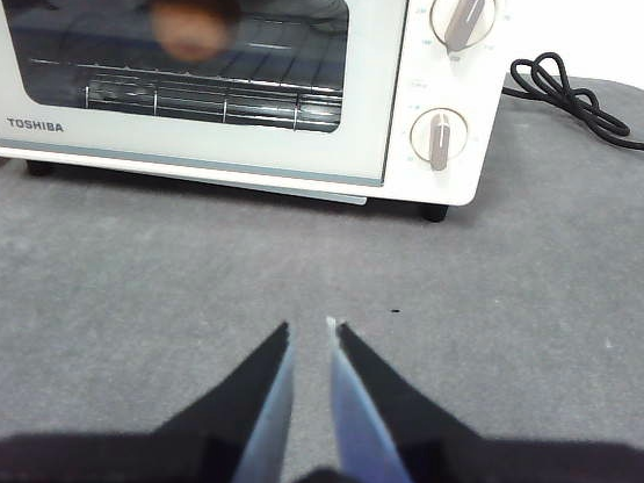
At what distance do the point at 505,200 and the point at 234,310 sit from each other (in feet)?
0.846

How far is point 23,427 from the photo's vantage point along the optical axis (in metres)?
0.236

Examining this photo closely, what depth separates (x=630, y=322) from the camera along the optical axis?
0.328 metres

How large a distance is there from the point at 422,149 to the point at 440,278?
0.287 feet

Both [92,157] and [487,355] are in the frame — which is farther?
[92,157]

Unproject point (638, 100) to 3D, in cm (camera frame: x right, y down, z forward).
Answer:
(41.7, -18.6, 69.1)

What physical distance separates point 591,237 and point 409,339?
0.649ft

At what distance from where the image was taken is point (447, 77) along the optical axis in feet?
1.060

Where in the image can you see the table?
(113, 271)

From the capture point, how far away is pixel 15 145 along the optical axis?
15.25 inches

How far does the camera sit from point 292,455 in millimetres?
236

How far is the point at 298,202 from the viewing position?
41.6 cm

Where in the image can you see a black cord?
(570, 96)

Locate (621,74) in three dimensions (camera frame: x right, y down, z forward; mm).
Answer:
(430, -240, 754)

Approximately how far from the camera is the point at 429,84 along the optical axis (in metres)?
0.327

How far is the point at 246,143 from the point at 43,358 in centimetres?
18.6

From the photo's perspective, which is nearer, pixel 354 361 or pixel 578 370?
pixel 354 361

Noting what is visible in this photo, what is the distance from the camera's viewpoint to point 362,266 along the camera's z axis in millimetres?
354

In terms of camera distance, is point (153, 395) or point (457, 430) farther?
point (153, 395)
